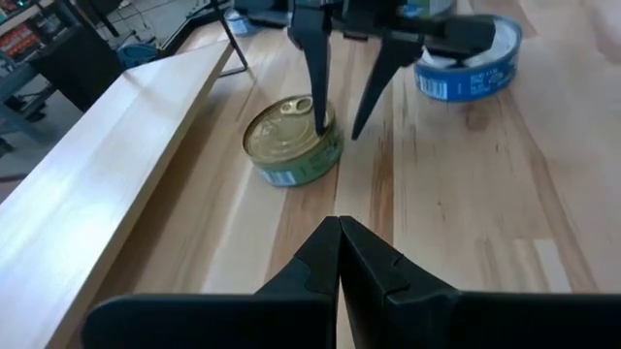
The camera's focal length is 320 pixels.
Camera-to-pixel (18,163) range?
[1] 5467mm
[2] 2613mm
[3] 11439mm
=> [2] 2613mm
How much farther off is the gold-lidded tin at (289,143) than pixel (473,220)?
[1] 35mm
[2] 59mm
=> [2] 59mm
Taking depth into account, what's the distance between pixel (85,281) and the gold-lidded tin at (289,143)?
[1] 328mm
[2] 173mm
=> [2] 173mm
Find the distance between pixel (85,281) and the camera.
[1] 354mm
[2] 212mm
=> [2] 212mm
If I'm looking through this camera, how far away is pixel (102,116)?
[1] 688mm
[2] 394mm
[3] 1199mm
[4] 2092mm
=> [2] 394mm
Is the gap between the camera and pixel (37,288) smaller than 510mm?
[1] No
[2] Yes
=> [2] Yes
